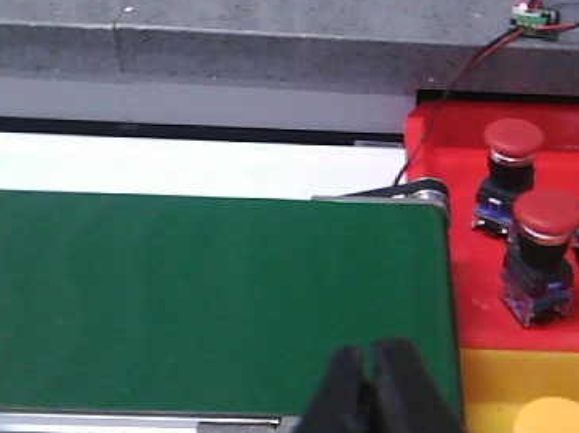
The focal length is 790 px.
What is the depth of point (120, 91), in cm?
60.5
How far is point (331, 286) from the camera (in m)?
0.39
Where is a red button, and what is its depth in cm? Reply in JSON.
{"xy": [517, 138], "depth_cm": 48.6}
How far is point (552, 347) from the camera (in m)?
0.41
